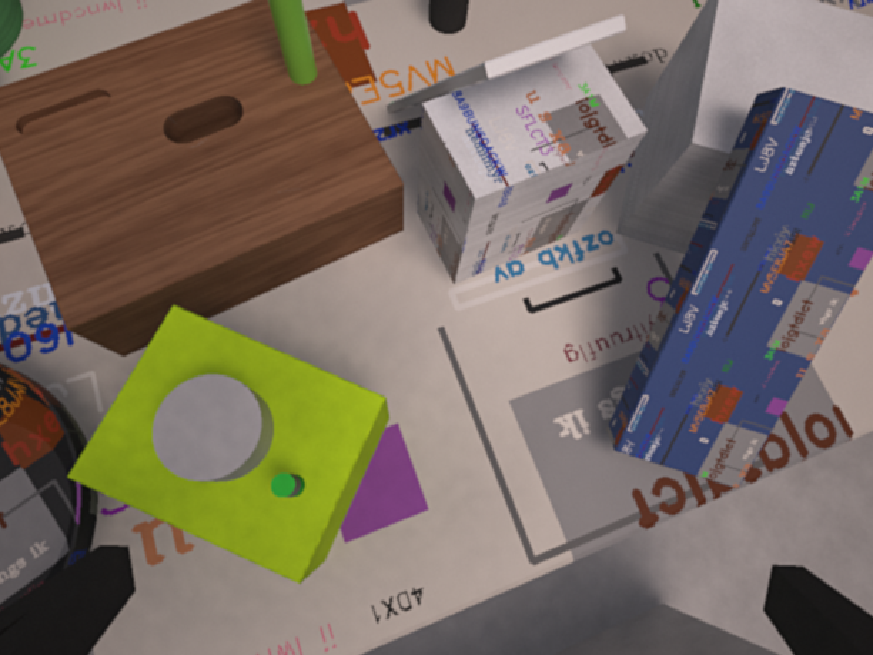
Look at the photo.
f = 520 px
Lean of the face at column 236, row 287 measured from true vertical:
0 degrees
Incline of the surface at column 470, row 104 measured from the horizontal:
0 degrees
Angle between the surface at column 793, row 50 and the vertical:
90 degrees
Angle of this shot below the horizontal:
72 degrees
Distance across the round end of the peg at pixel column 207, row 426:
3 cm
